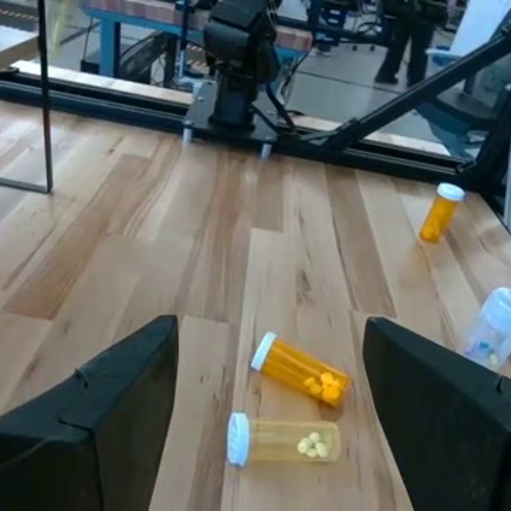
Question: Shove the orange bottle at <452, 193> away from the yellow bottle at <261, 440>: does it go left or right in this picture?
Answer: right

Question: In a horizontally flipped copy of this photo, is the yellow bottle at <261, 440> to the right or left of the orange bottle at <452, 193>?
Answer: right

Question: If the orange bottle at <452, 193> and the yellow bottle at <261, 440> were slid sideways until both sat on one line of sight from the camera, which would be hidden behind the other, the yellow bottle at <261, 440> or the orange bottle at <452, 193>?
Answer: the orange bottle

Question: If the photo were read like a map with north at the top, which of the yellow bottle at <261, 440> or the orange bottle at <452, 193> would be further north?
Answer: the orange bottle

